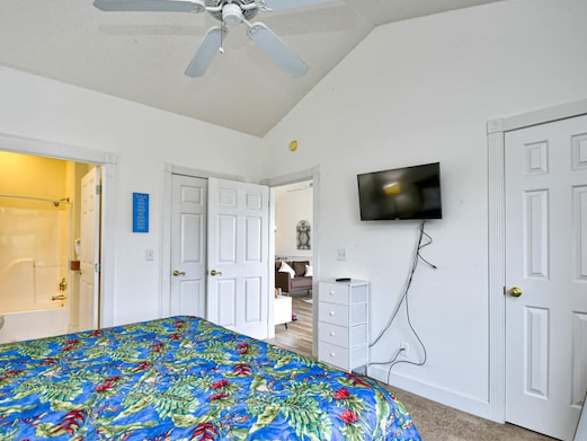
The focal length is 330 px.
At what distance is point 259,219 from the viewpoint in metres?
4.11

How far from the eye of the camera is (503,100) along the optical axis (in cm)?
243

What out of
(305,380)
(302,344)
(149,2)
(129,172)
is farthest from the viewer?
(302,344)

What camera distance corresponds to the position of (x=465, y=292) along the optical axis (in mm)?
2549

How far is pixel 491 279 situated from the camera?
242 centimetres

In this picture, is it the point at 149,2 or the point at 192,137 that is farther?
the point at 192,137

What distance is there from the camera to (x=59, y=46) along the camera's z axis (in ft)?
8.07

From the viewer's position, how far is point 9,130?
2.53 m

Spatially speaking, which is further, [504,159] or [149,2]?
[504,159]

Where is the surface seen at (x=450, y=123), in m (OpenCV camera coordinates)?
(1.24, -0.77, 2.69)

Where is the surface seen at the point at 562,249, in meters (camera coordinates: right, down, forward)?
(1.71, 0.19, 2.16)

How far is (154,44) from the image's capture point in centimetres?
266

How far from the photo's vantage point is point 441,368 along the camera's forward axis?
2.64m

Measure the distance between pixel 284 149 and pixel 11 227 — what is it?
3.58m

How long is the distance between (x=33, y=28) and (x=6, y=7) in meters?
0.19

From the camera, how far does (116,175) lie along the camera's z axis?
3.09 meters

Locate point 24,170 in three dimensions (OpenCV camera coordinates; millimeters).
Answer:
(-3451, -633, 4116)

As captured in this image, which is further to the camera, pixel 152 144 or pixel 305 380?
pixel 152 144

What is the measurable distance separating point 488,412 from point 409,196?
166 cm

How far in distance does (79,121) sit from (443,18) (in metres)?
3.20

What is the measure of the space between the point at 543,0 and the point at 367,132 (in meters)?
1.47

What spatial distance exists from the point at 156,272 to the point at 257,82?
2.20 metres

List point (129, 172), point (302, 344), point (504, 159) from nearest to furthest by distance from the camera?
point (504, 159) < point (129, 172) < point (302, 344)
